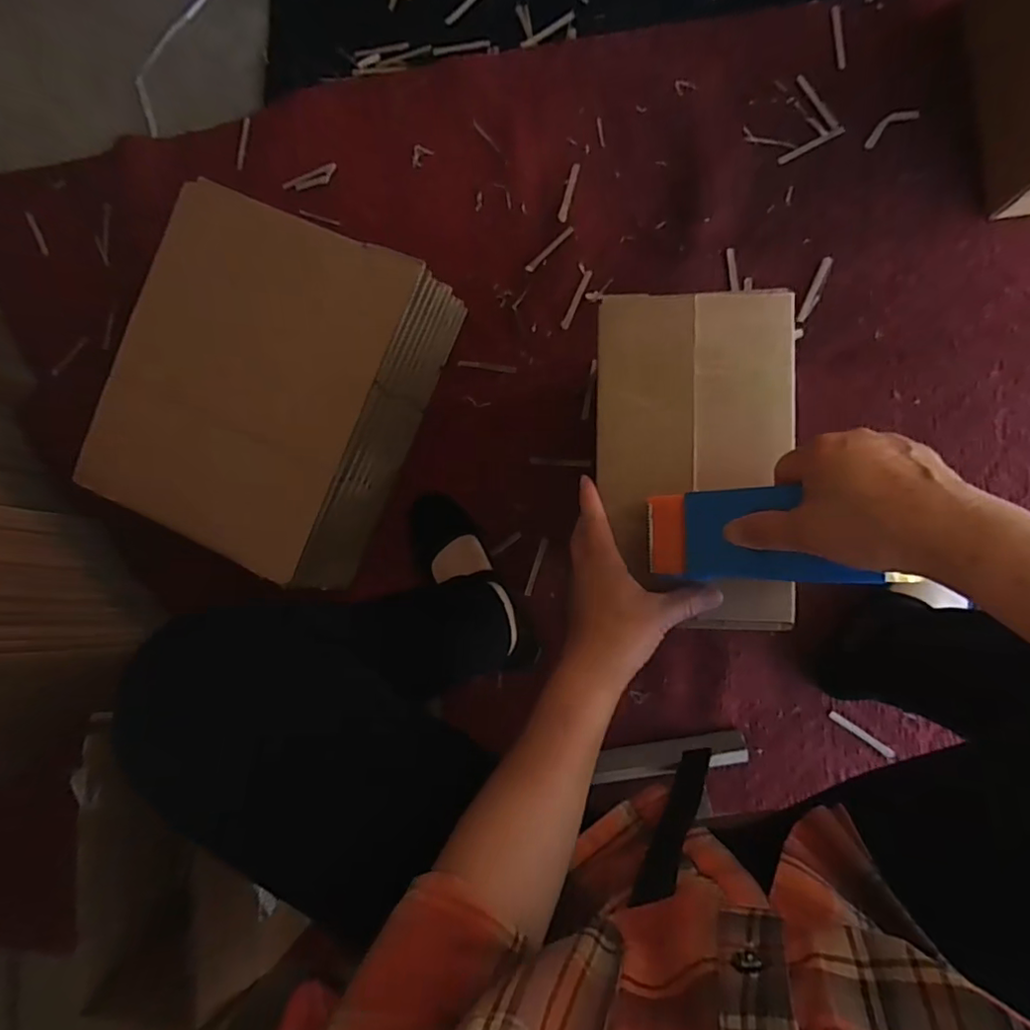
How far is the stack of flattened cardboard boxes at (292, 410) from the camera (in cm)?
68.6
